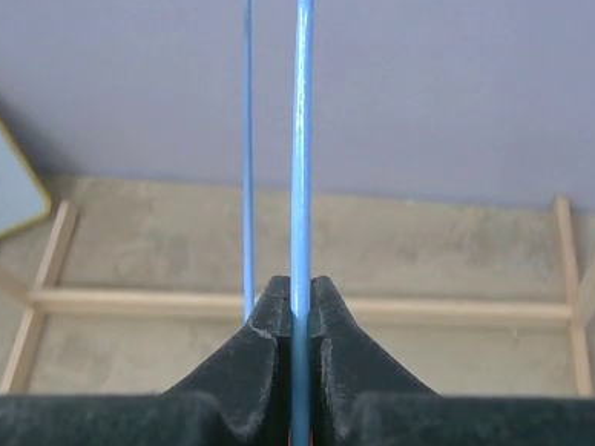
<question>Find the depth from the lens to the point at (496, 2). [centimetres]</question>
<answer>around 45.8 centimetres</answer>
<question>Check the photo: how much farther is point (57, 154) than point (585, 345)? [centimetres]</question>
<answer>around 24.5 centimetres</answer>
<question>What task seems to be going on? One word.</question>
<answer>Grasping</answer>
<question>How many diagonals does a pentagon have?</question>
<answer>A pentagon has five diagonals.</answer>
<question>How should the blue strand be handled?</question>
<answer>Grip it firmly and move it slowly so it doesn't slip or snag.</answer>
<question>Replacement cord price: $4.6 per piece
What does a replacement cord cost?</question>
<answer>$4.6 per piece</answer>
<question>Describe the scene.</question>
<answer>A dark gripper at the bottom of the view is closed around a light blue cord-like strand, with a second blue strand to its left. Behind it are a plain bluish-grey surface and a beige area with a light wooden frame. A light panel with a yellowish edge shows at the left.</answer>
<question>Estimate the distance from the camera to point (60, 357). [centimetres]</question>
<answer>around 69.0 centimetres</answer>
